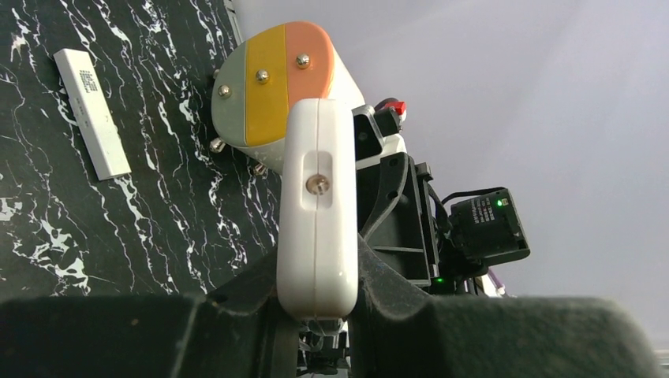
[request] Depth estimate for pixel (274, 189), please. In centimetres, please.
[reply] About 77.4 centimetres
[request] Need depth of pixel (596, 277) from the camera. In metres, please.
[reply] About 0.704 metres
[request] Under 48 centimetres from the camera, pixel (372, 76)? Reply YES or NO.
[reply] NO
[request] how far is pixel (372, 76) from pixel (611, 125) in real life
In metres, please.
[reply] About 0.465 metres
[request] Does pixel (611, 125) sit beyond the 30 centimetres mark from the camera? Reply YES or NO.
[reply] YES
